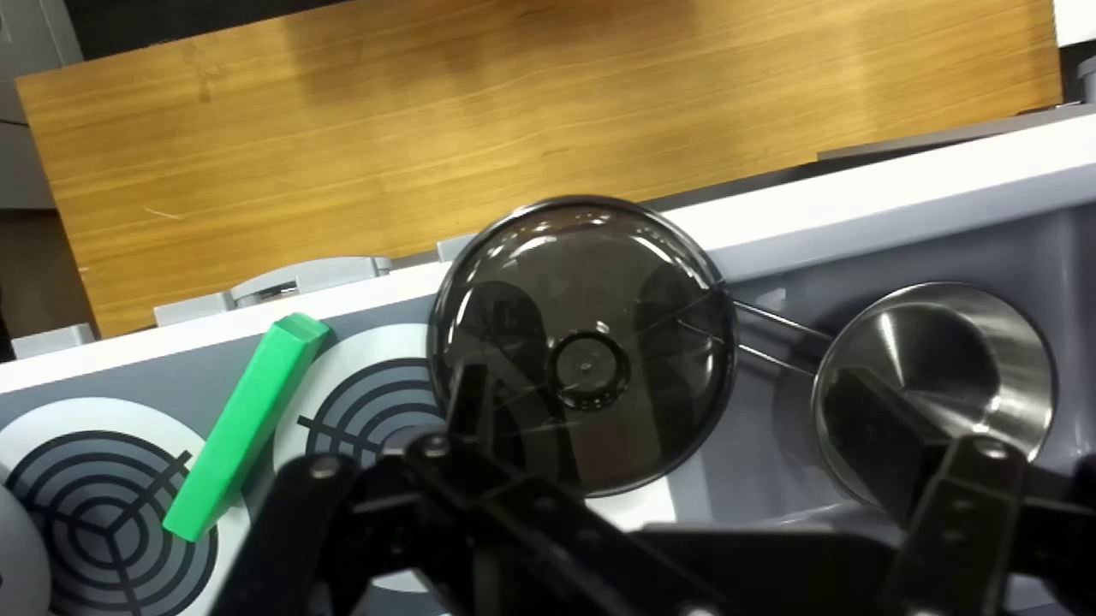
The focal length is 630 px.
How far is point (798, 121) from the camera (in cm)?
75.7
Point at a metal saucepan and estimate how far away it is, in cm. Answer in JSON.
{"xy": [1010, 358], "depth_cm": 32.0}
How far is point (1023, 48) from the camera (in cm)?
74.9
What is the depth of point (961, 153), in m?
0.25
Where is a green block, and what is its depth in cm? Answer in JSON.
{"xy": [244, 429], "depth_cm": 23.1}
